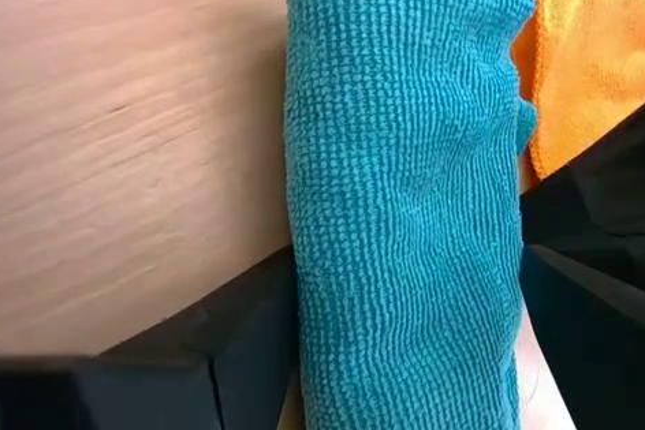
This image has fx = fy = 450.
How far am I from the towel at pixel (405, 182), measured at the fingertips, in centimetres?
about 2.6 cm
